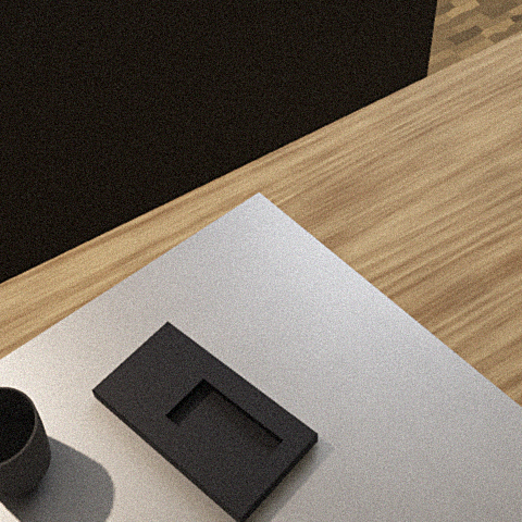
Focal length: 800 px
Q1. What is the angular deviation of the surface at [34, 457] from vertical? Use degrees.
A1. 3

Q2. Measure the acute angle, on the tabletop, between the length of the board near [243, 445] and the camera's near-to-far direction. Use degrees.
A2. 46

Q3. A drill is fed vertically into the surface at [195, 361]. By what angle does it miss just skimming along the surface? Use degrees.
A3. 90

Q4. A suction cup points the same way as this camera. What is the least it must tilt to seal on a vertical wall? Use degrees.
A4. 51

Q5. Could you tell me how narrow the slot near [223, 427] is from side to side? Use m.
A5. 0.03

